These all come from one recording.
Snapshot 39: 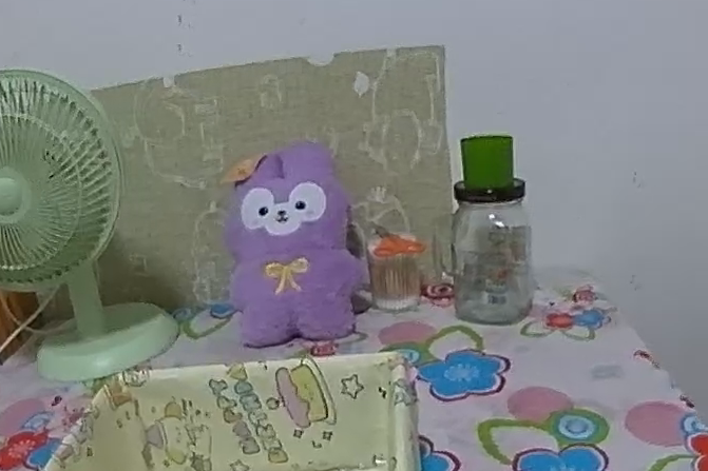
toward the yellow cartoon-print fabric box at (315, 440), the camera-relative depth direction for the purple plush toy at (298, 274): closer
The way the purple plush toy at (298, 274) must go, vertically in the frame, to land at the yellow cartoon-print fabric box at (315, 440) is down.
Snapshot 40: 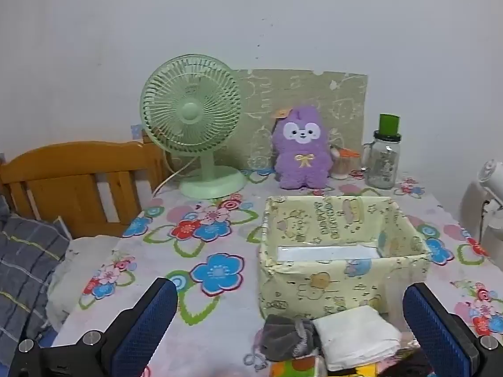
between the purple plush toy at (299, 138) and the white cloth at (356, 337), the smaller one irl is the white cloth.
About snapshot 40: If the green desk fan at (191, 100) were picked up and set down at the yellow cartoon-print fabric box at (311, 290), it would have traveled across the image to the right.
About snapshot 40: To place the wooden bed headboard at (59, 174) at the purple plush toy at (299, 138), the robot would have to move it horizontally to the right in the image.
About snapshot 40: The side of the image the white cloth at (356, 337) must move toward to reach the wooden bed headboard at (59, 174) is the left.
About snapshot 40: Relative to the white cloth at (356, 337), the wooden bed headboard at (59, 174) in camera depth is farther.
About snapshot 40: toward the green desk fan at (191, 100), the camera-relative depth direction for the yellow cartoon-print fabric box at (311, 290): farther
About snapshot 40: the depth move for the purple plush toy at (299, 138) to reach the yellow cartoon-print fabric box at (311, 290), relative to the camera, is closer
